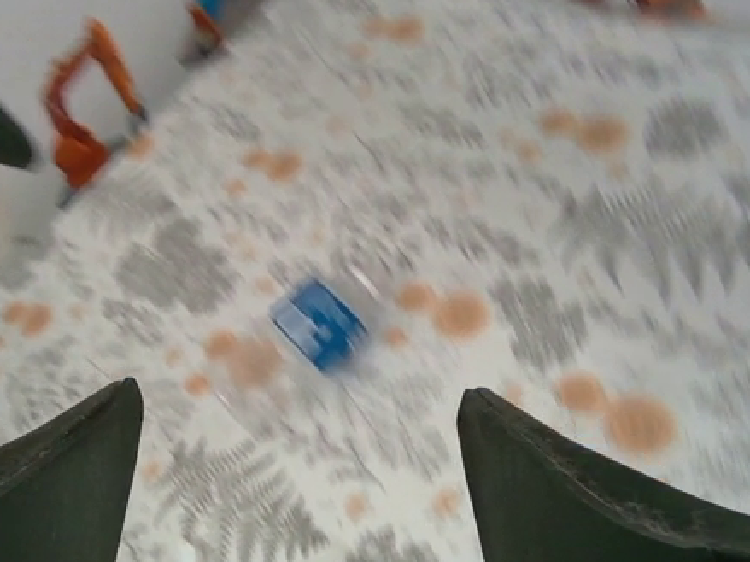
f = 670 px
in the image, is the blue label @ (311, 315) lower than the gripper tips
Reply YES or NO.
NO
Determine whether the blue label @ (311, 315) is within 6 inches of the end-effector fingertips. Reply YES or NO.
NO
